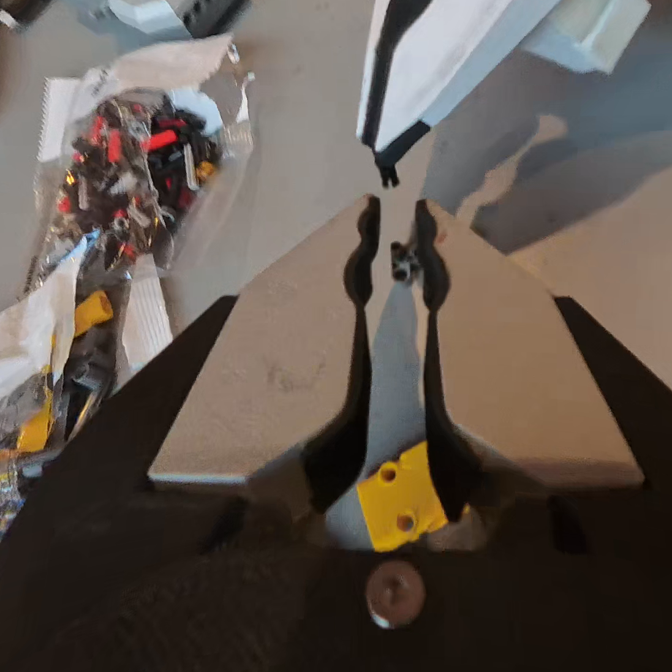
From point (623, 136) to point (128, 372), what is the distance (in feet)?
0.73

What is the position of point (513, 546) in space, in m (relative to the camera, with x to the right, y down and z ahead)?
(0.021, 0.023, 0.060)

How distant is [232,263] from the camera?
0.22m

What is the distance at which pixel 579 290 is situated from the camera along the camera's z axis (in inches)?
6.80

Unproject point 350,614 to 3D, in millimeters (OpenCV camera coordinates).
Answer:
(2, 26, 54)

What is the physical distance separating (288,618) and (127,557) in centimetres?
2.2

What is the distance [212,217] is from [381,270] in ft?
0.27

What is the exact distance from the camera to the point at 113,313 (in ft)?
0.75

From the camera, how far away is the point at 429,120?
0.362ft

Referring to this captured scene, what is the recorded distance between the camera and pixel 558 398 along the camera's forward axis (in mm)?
74

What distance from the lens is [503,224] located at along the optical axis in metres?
0.18

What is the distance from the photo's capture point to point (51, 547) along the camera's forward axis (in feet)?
0.22

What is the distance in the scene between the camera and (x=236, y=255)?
0.22 meters

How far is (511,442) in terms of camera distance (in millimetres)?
70

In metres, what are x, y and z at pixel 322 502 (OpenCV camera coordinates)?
(-0.001, 0.024, 0.081)
